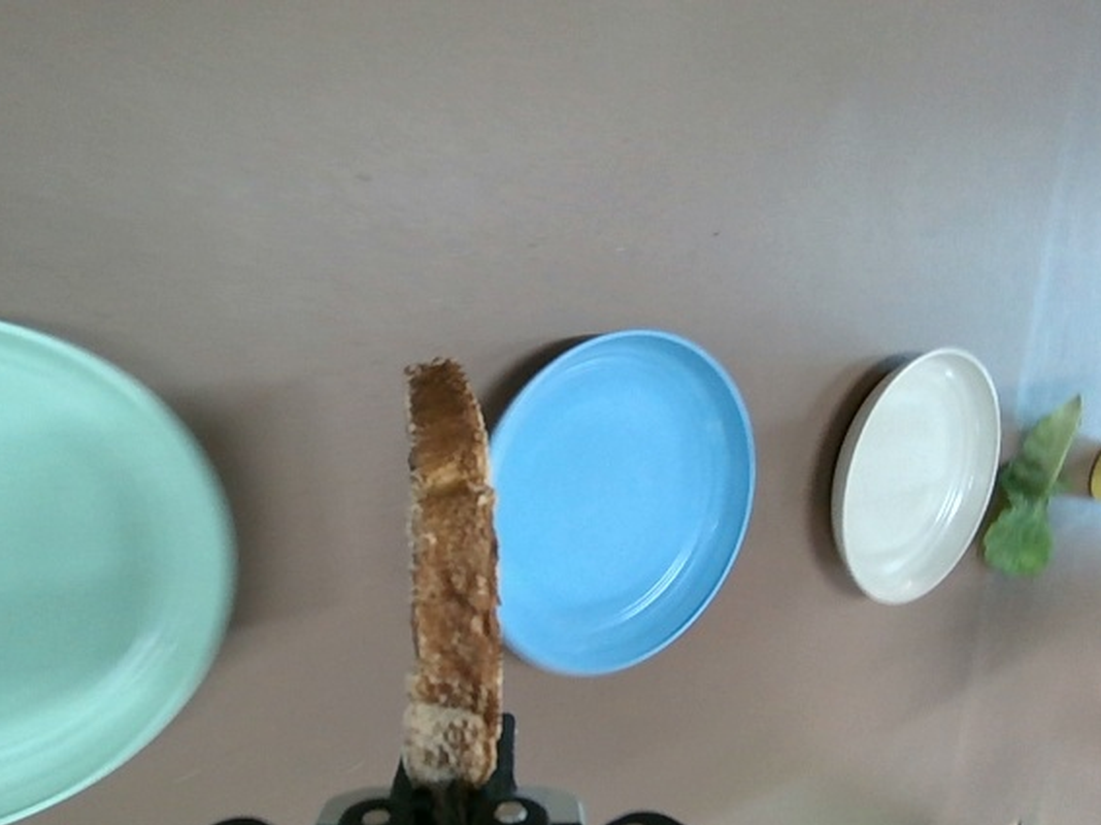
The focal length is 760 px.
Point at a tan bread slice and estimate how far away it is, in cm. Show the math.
Location: (455, 680)
Opposite edges: (413, 645), (499, 646)
Size in pixels = √((499 - 413)² + (646 - 645)²) = 86 px
Physical size ≈ 1.6 cm
Depth = focal length · physical size / size in pixels = 760 · 1.6 / 86 = 14.1 cm
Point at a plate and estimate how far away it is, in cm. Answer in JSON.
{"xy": [59, 532], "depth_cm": 30.1}
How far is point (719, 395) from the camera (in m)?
0.455
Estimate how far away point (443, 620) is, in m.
0.137
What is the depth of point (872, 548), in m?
0.603
